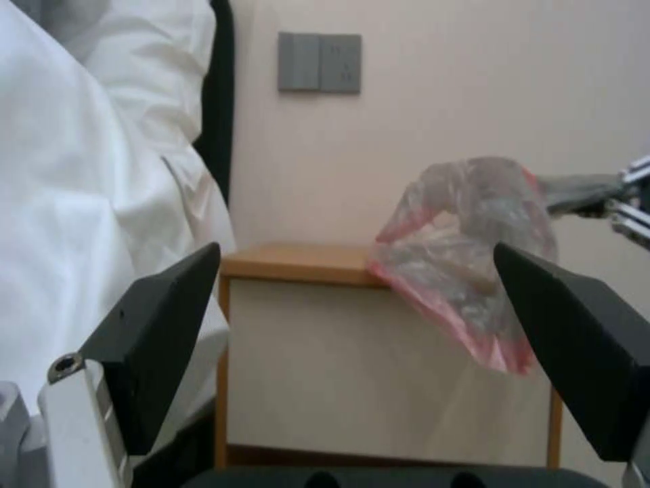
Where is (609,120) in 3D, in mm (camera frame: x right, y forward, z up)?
(556, 639, 180)

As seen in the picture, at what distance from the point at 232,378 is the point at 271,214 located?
0.38m

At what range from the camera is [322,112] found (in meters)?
0.71

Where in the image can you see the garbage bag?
(468, 258)

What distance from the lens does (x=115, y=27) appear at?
0.48 meters

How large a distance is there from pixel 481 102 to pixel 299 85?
377 millimetres

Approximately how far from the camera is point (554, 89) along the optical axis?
2.134 ft

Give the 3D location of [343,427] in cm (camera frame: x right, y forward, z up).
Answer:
(2.1, 37.5, -15.6)

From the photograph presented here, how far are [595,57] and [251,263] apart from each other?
729 mm

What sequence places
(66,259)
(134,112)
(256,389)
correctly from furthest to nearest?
1. (134,112)
2. (256,389)
3. (66,259)

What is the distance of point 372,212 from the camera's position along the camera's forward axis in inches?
27.81

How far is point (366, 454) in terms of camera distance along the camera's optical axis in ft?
1.23

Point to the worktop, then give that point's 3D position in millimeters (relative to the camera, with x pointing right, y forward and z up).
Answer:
[297,264], at (-29, 354, -17)

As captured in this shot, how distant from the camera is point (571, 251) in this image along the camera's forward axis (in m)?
0.66

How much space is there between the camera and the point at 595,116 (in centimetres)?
64.2

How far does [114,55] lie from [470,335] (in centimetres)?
54.3

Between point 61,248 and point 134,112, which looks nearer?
point 61,248

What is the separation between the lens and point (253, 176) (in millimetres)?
732

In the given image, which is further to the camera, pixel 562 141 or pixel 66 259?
pixel 562 141
